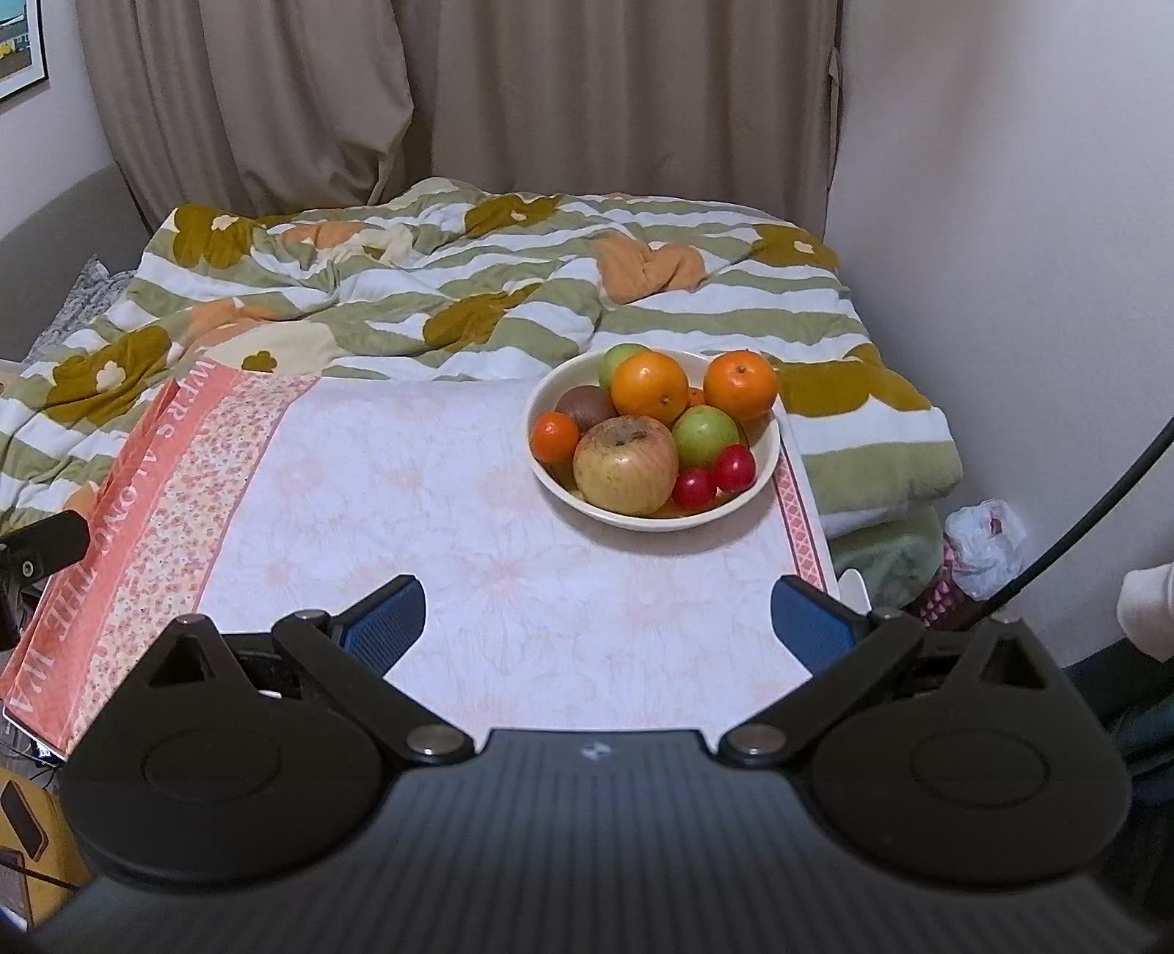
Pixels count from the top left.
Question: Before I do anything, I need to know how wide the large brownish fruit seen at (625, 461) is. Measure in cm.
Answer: 6.9

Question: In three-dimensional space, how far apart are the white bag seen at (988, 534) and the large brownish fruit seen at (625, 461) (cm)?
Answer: 68.3

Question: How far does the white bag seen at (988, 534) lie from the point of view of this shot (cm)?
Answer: 67.8

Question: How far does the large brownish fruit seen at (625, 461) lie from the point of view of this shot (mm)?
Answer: 353

